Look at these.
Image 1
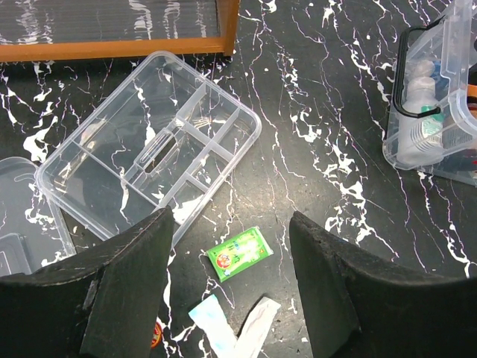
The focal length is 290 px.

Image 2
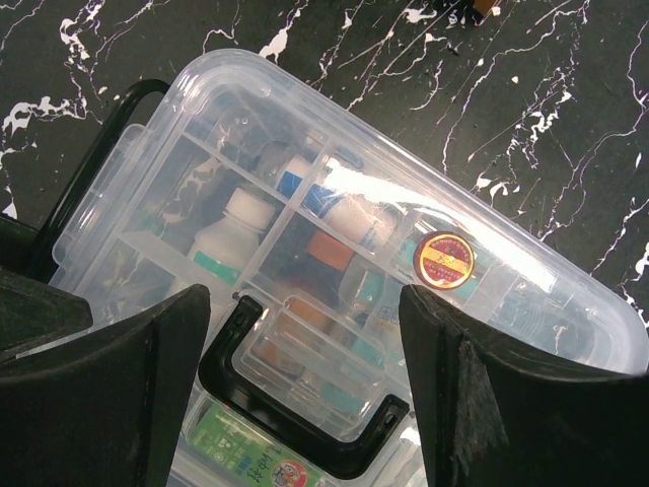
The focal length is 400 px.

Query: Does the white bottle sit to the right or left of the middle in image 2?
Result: Left.
